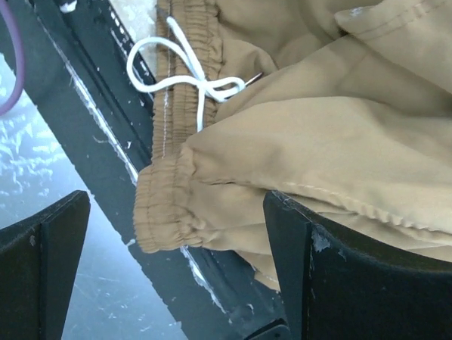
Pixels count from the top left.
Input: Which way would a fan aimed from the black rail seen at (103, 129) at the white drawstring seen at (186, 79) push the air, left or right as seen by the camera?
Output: right
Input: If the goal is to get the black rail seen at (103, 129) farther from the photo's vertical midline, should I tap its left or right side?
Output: right
